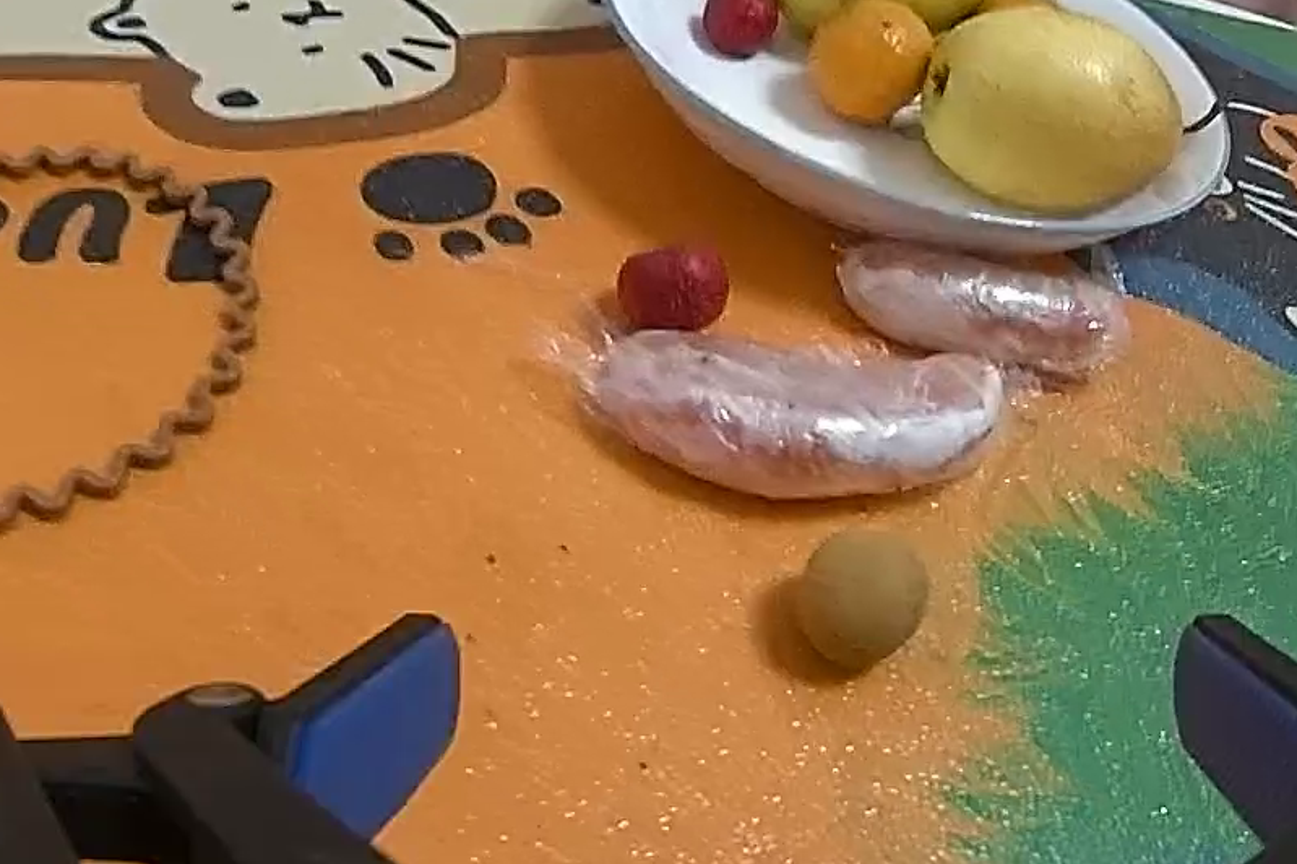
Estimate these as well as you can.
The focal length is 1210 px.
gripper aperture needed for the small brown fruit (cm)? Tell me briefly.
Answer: Best guess: 2.9 centimeters.
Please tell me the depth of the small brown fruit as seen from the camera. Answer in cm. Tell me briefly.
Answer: Approximately 23.3 centimeters.
